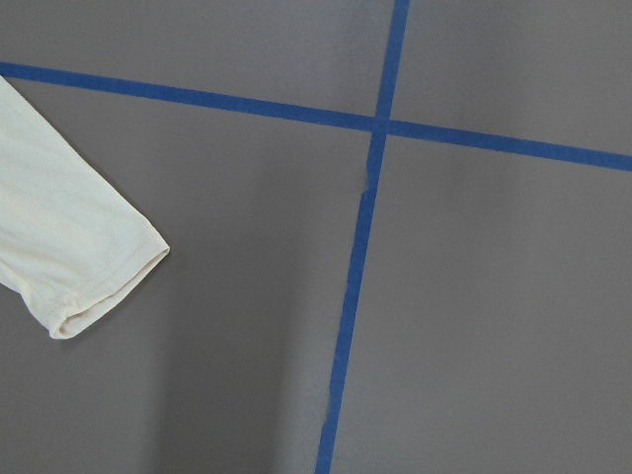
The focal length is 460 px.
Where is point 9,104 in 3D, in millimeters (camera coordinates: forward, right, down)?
(315, -214, -91)

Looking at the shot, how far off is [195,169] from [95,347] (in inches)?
5.60

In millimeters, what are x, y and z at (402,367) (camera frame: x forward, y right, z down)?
(307, 57, 89)

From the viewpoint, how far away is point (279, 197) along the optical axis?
0.309 meters

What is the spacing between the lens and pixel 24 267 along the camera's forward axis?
31.2 cm

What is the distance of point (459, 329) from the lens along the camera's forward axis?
305 mm

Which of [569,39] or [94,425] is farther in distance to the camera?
[94,425]

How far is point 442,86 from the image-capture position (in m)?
0.302

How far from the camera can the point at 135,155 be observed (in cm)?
31.4

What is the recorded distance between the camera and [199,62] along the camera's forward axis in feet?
1.018

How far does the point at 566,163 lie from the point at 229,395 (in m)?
0.274

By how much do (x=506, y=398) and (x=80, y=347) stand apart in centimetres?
29.3

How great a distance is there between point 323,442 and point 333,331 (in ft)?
0.251

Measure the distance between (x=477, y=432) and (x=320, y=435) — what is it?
0.105 meters

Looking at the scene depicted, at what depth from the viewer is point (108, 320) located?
0.318 meters

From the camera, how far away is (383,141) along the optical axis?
30.5 centimetres

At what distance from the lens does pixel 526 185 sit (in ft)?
0.987

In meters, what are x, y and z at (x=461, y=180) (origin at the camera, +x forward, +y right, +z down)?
(0.303, 0.096, -0.037)

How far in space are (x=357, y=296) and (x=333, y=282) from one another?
0.019m
